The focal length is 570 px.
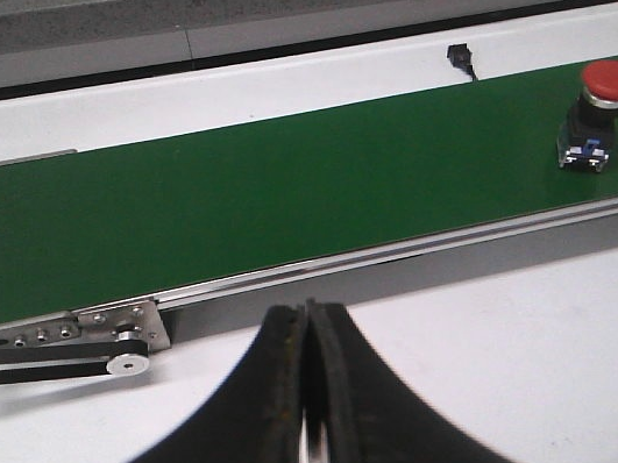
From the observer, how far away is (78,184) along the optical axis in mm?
438

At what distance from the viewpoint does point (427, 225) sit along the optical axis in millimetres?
404

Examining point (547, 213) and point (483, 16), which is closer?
point (547, 213)

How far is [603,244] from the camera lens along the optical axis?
47.4cm

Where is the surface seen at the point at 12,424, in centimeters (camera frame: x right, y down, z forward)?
(-20.2, 13.1, 39.4)

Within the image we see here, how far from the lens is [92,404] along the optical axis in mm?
402

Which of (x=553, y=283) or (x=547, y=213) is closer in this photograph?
(x=547, y=213)

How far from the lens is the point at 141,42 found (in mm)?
596

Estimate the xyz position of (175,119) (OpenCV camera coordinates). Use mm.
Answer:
(-138, -116, 583)

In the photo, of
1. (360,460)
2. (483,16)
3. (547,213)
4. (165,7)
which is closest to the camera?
(360,460)

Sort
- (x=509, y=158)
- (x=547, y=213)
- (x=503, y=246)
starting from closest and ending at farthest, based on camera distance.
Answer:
(x=547, y=213) < (x=509, y=158) < (x=503, y=246)

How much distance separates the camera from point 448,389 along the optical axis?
404 mm

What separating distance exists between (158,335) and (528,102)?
1.151 ft

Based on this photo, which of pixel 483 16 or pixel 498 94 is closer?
pixel 498 94

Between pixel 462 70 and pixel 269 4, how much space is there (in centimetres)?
21.9

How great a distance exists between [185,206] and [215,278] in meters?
0.070

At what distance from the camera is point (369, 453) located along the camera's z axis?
0.068 m

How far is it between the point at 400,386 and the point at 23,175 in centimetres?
43.6

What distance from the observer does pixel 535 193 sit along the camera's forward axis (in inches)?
16.46

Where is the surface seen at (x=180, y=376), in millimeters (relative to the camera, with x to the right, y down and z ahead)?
(-92, 104, 413)

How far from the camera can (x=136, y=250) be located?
0.398 metres

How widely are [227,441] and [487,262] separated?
42.7 centimetres

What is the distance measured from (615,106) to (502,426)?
0.232 metres
